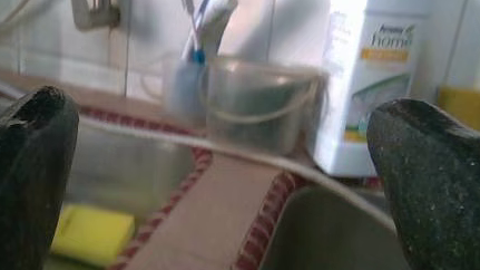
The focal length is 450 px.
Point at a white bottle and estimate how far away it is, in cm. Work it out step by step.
Position in the image: (374, 55)
Edge pixels: (323, 50), (417, 62)
Span in pixels = √((417 − 323)² + (62 − 50)²) = 95 px
Physical span ≈ 8.6 cm
Distance = focal length × physical span / span in pixels = 450 × 8.6 / 95 = 40.7 cm
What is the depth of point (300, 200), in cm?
43.7
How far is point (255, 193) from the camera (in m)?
0.401
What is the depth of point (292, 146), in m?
0.457
